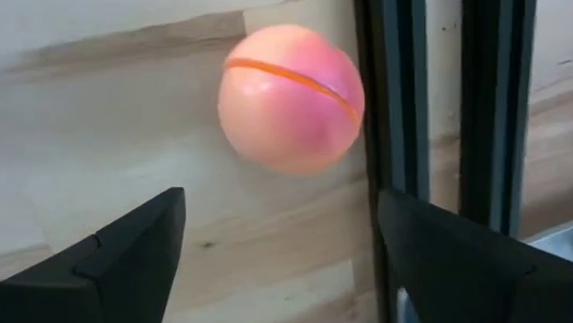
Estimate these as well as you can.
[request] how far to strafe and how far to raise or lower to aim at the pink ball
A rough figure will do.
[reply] left by 0.00m, up by 0.03m
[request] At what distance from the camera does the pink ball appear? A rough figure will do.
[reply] 0.11m
